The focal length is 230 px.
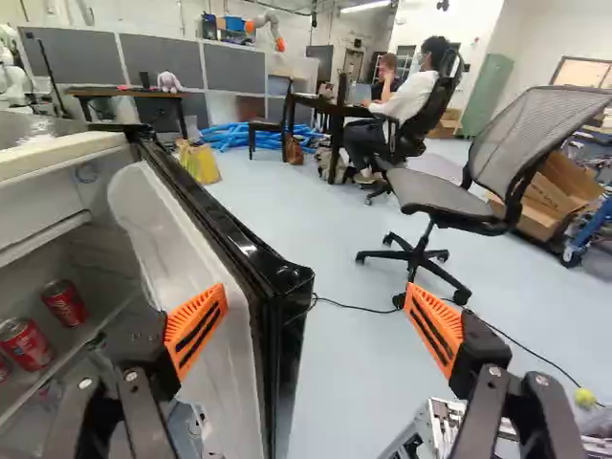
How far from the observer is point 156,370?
107 millimetres

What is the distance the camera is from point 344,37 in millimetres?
6619

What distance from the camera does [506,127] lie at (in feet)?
3.553

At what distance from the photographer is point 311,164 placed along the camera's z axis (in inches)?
119.50

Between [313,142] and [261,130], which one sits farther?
[313,142]

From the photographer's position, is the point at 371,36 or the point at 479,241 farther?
the point at 371,36

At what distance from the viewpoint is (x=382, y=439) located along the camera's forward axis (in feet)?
2.386

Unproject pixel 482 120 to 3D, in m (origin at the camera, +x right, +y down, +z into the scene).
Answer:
(4.274, -3.036, 5.755)

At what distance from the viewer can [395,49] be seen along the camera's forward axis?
21.205 feet

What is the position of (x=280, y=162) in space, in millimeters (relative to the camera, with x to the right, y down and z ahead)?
(-458, -1013, 2988)

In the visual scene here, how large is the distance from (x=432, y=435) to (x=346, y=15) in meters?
8.992

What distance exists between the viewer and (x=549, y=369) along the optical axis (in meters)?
0.999

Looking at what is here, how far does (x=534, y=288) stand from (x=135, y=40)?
14.098 feet

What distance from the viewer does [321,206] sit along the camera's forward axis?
2.083 meters

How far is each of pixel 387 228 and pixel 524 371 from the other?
1171mm

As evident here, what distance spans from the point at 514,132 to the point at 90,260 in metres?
1.674

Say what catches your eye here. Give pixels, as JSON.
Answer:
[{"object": "fridge", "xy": [29, 162]}]

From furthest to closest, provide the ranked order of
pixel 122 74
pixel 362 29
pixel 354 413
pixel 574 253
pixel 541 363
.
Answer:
pixel 362 29 > pixel 122 74 > pixel 574 253 > pixel 541 363 > pixel 354 413
